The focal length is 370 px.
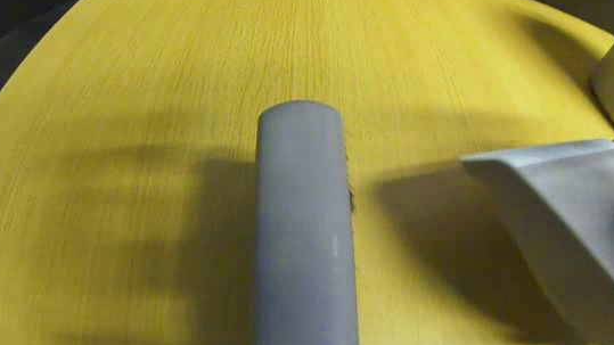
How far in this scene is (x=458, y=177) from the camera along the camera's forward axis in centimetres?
24.5

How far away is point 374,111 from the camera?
28.0cm

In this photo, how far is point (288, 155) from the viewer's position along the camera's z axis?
0.135 metres

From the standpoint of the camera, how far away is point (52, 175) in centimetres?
22.2

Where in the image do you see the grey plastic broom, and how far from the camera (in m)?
[304, 265], 0.110 m

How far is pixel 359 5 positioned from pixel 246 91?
202 millimetres

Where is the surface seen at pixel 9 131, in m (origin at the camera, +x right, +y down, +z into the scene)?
(-0.260, -0.057, 0.243)

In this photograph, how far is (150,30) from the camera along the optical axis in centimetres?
33.0

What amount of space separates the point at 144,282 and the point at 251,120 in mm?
149

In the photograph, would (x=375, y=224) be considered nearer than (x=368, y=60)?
Yes

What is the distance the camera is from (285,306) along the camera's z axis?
102 mm

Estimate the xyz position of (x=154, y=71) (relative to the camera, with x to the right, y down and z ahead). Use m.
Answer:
(-0.132, -0.107, 0.293)

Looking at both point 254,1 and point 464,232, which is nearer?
point 464,232

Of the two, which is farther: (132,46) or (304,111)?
(132,46)

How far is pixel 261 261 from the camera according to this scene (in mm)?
113

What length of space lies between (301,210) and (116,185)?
0.534 feet

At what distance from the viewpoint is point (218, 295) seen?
0.595 ft

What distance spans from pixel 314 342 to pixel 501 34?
0.456 meters
